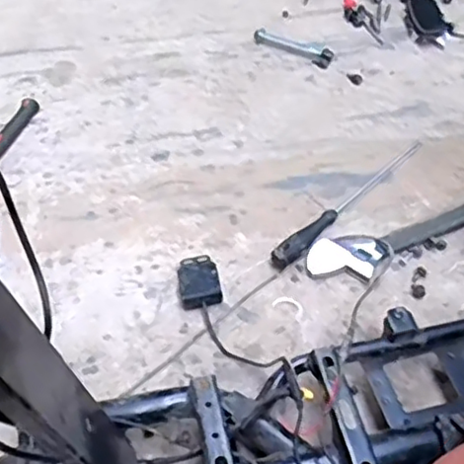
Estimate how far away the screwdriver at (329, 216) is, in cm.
84.6
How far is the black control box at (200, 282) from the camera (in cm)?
77.0
